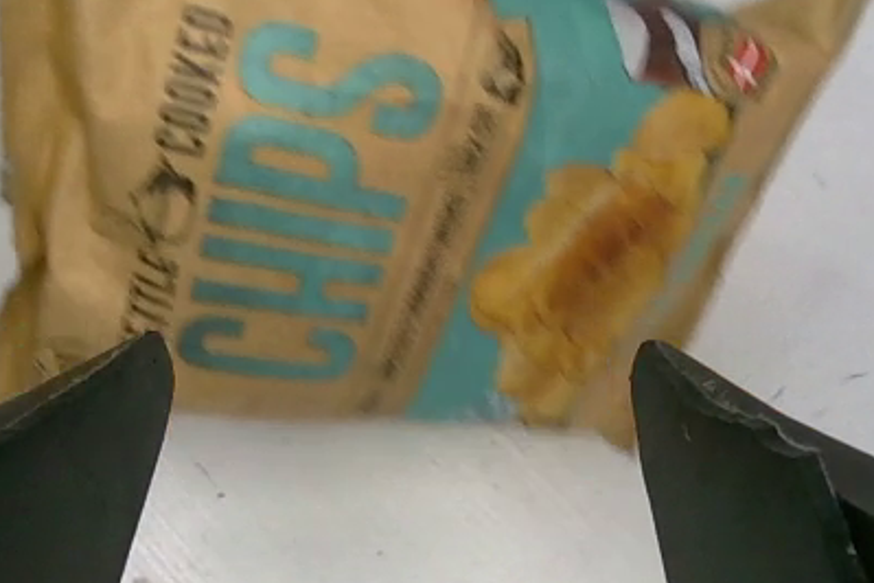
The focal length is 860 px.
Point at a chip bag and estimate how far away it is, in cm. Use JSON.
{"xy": [399, 163], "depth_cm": 23.9}
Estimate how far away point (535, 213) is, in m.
0.259
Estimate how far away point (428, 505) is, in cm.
37.5
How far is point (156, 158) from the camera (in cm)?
22.2
